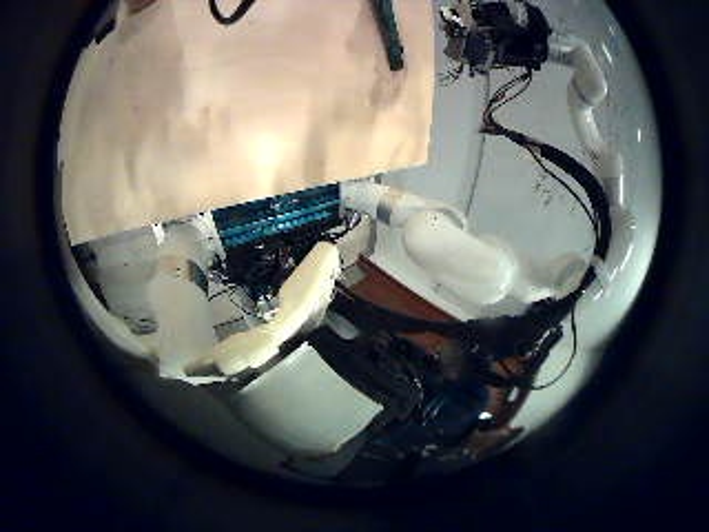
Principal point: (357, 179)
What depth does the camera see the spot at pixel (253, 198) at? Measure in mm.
281
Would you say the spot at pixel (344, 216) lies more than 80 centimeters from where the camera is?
No
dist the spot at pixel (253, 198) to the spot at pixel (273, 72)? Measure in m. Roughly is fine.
0.23
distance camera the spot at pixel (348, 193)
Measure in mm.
464
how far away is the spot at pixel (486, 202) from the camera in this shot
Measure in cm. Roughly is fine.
90
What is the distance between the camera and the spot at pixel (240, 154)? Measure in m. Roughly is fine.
0.25
